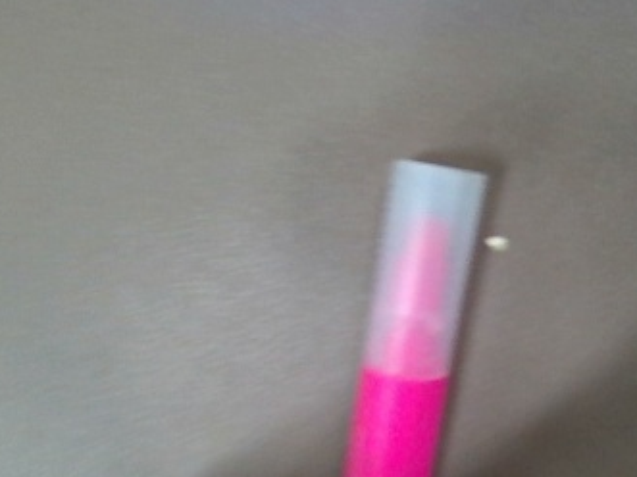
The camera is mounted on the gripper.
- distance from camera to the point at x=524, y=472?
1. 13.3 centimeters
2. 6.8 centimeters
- 1
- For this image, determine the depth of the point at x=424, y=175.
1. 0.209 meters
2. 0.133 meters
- 2
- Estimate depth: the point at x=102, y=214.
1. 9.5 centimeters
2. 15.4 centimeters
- 2
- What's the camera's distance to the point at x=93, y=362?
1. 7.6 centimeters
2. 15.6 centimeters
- 2
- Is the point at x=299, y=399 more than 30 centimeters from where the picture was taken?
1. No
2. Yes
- 1
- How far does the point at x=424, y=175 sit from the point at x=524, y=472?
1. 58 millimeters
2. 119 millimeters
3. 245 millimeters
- 1
